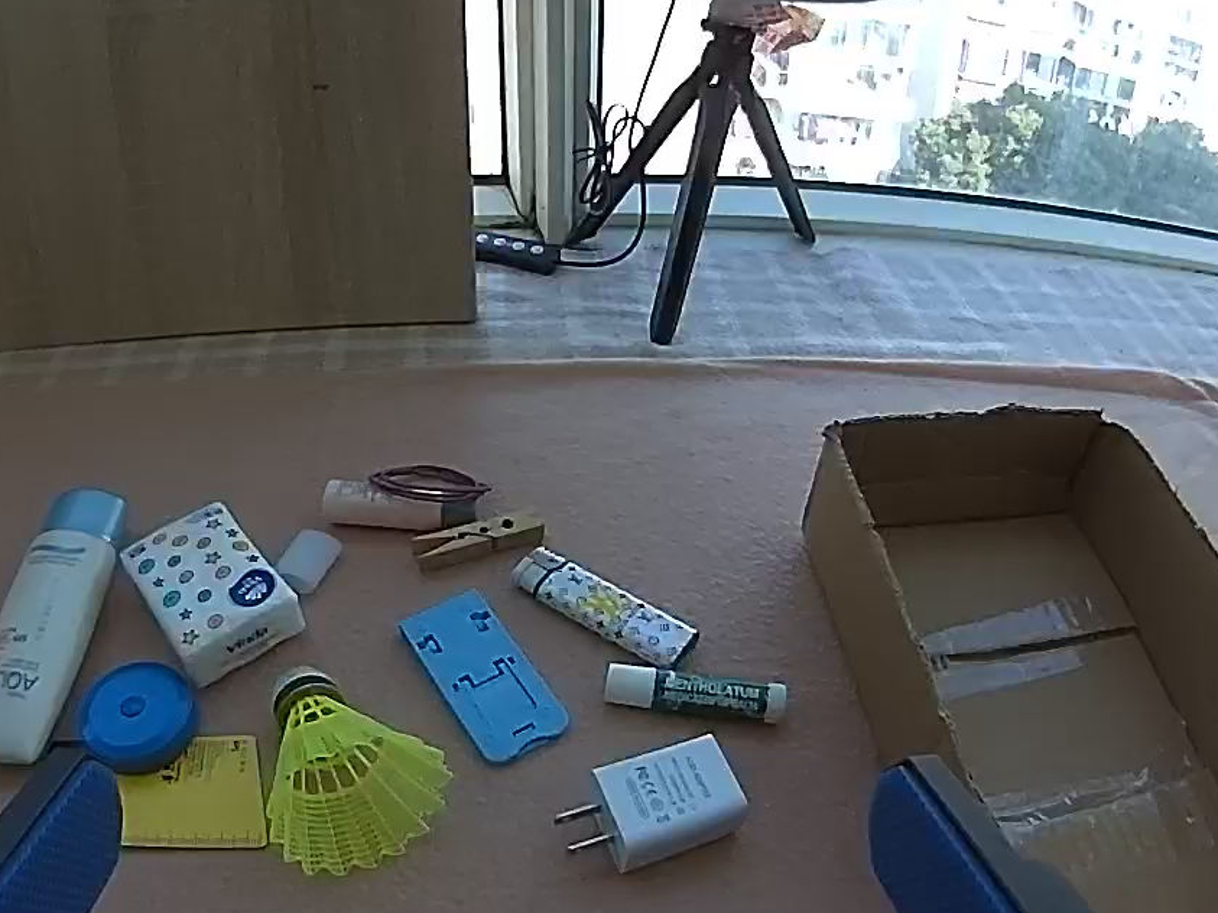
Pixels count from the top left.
Q: If you reflected this image in a mirror held along its side edge, would the reflection show the white charger to the left or right of the white AQUA bottle at (41, 634)?
A: Left.
Q: Counting the white charger and the yellow shuttlecock, how many lie further left in the image than the yellow shuttlecock: none or one?
A: None.
Q: Turning the photo upside down by flipping it top to bottom, on which side would the yellow shuttlecock appear, right or left?
A: Left.
Q: If the arm adds an item to the right end of the row formed by the lip balm and the clothespin, which one does it go next to, the clothespin or the lip balm?
A: The lip balm.
Q: If the picture were mirrored horizontally, on which side of the clothespin would the lip balm show up, left or right?
A: Left.
